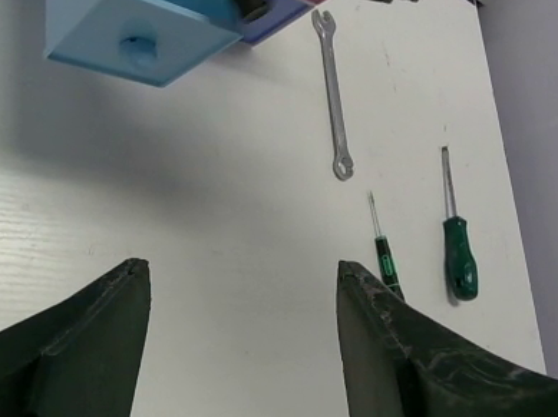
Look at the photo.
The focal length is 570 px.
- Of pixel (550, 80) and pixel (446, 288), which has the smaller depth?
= pixel (446, 288)
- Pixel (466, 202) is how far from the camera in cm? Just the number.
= 72.6
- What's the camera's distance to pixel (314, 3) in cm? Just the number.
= 46.0
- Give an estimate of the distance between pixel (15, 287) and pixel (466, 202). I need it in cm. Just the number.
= 56.5
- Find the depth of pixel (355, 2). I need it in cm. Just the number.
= 66.3
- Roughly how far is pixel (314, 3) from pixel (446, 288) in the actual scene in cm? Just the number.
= 35.5
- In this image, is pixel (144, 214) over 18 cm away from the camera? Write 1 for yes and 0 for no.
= 1
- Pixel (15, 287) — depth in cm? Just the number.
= 32.6
